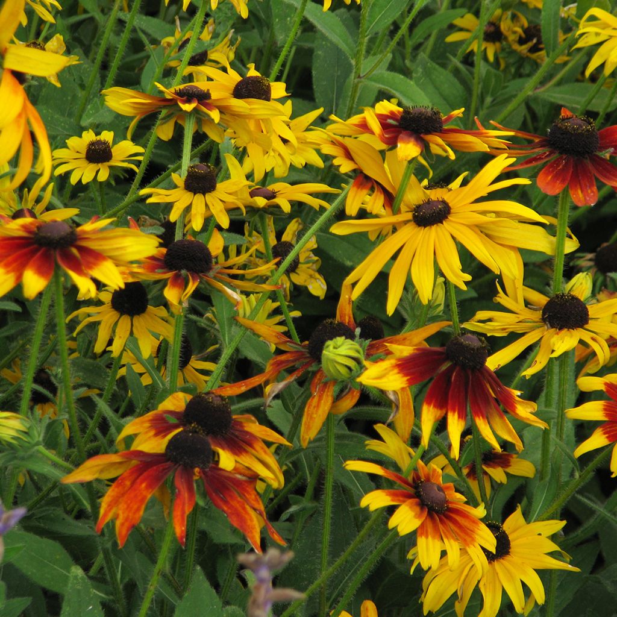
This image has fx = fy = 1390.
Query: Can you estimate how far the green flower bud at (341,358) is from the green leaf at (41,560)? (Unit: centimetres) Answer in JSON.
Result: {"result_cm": 13.0}
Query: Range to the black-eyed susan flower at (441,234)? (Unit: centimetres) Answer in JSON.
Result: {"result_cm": 54.2}
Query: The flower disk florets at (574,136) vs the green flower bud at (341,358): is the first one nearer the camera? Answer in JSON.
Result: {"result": false}
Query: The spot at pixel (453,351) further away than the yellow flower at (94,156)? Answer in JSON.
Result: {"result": false}
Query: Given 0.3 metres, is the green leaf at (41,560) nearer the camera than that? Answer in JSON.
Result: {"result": false}
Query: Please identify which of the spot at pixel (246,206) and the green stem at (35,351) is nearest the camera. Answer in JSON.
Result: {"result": "green stem at (35,351)"}
